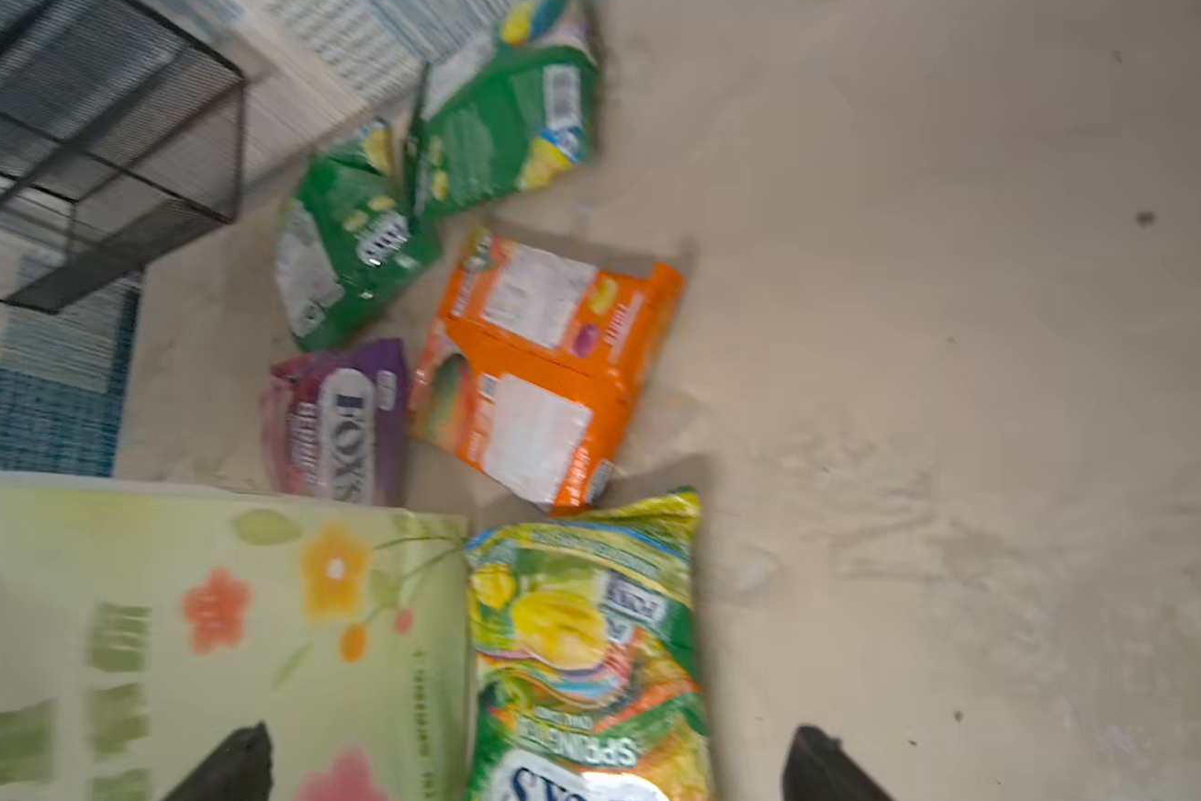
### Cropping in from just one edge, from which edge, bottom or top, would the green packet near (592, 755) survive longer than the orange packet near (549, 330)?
top

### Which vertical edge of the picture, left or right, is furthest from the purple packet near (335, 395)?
right

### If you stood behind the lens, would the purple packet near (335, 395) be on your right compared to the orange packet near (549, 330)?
no

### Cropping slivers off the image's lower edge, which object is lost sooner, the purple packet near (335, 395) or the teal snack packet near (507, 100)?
the purple packet

